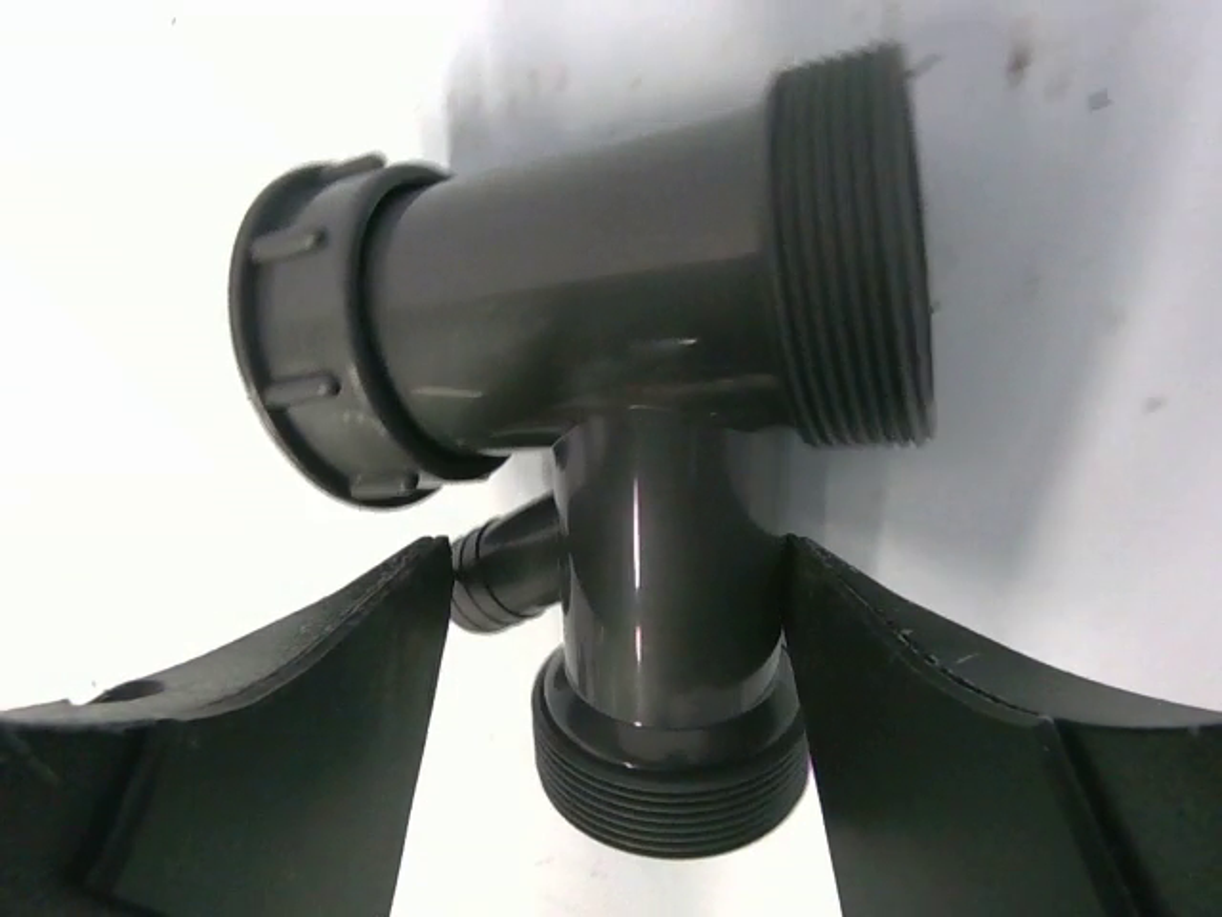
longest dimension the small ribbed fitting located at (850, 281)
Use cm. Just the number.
5.2
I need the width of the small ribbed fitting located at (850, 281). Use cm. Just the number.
1.9
